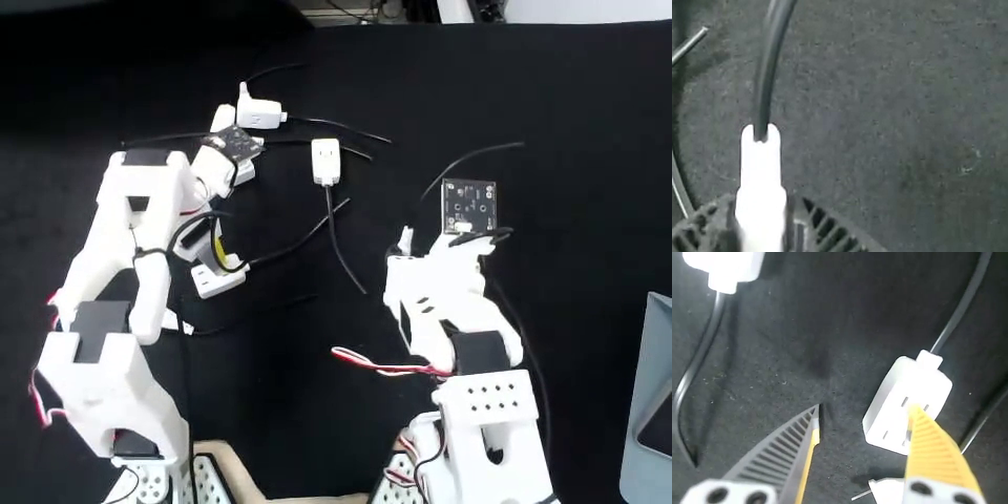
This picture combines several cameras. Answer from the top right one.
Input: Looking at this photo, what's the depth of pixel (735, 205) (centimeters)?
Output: 12.5
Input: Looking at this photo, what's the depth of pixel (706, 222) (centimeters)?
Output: 11.7
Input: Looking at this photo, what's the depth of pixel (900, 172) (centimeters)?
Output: 20.1
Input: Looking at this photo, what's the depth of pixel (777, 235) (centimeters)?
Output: 12.3
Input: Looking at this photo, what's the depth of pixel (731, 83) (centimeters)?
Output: 21.9
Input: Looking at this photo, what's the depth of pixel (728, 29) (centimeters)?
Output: 22.7
